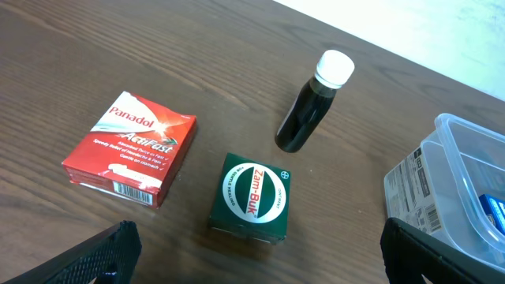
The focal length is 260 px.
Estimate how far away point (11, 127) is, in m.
0.215
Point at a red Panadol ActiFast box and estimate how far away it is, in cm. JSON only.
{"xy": [123, 162], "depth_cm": 19.4}
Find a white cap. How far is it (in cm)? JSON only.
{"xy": [335, 65], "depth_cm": 21.8}
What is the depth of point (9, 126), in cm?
21.5
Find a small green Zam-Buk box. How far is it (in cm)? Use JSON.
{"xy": [249, 210], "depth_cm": 20.6}
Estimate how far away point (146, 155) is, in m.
0.202
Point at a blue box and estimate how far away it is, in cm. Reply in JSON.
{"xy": [493, 205], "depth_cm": 28.4}
